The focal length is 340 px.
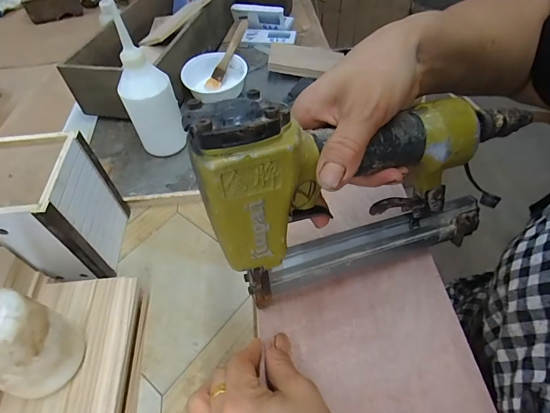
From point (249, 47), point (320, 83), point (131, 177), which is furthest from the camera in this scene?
point (249, 47)

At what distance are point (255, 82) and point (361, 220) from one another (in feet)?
1.409

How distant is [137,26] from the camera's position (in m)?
0.711

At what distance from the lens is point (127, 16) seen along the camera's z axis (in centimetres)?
69.1

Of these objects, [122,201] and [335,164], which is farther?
[122,201]

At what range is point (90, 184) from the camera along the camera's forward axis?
1.244 feet

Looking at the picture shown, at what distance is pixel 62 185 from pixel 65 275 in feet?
0.408

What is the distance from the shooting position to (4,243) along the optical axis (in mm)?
322

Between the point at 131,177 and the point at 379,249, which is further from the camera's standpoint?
the point at 131,177

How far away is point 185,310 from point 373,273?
214 mm

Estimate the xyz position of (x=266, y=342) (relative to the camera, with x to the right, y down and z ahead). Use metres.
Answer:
(-0.007, 0.105, 0.259)

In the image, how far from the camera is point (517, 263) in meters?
0.244

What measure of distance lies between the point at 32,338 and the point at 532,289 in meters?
0.345

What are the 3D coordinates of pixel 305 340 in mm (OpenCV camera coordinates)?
(25, 108, 272)

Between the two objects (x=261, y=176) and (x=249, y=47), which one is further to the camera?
(x=249, y=47)

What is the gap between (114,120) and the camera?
58.6cm

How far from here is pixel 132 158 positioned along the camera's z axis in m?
0.538

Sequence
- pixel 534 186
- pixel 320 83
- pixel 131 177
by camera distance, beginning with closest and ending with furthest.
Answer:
pixel 320 83
pixel 131 177
pixel 534 186

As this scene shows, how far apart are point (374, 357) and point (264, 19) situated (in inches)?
28.68

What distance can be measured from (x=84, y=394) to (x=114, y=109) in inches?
17.51

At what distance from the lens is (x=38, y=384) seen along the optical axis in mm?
257

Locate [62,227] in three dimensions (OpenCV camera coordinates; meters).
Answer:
(-0.202, 0.020, 0.319)

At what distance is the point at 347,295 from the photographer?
0.965 ft
